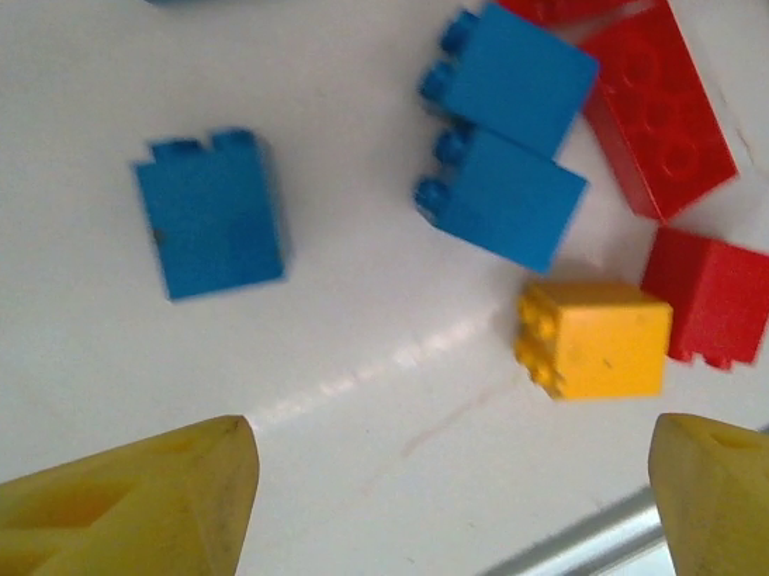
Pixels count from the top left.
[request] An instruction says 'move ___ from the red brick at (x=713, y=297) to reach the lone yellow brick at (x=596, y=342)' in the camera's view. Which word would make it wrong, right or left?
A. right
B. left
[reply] A
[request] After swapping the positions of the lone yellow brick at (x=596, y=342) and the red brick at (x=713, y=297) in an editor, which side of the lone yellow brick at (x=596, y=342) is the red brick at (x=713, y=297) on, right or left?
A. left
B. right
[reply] A
